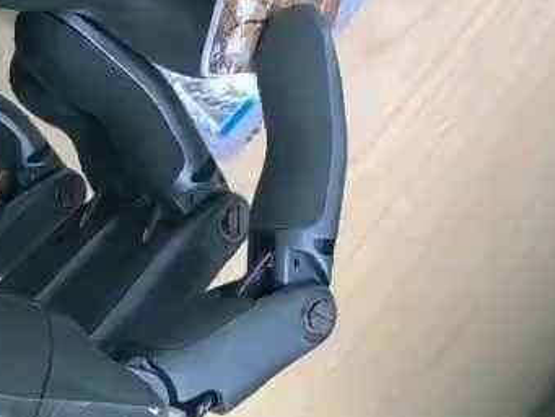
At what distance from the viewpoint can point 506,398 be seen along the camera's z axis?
1.419ft

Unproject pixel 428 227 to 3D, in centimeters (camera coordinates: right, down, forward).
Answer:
(7.3, 0.9, 34.1)

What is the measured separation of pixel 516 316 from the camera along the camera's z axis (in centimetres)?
41.1

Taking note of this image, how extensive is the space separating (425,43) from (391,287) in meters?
0.118

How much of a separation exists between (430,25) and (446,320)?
161 millimetres

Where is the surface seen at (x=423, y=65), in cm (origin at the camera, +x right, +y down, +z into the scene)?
(6.3, -6.2, 30.1)

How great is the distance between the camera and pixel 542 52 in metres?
0.339

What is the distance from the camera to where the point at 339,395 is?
1.147 feet

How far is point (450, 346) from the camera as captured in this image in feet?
1.264

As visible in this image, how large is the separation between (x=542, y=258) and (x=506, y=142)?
0.090 m

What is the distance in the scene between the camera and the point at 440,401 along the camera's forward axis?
0.397m

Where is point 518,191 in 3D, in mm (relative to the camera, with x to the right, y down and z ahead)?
(126, -9, 369)

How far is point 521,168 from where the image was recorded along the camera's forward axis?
0.363 m

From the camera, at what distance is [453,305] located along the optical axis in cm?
37.4

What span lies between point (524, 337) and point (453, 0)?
221 mm

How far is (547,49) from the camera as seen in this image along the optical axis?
1.117 feet
